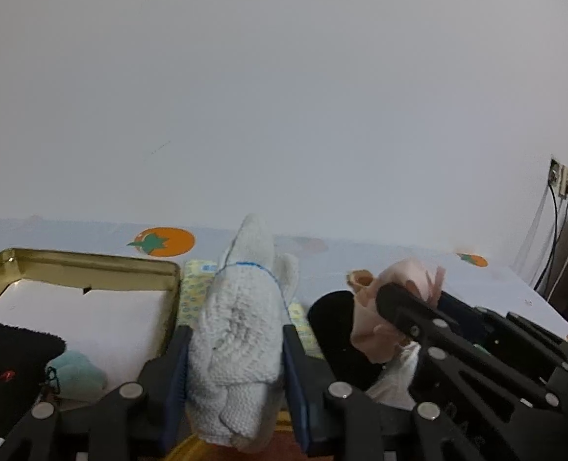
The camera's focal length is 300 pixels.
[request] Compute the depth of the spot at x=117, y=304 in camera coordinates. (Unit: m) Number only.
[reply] 0.216
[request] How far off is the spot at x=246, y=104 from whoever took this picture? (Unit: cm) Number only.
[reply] 39.0
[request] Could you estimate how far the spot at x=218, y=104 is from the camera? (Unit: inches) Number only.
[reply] 15.0
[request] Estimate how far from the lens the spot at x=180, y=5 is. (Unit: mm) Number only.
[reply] 313
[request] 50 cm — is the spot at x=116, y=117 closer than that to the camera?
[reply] Yes.
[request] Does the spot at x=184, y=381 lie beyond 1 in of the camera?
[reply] Yes.
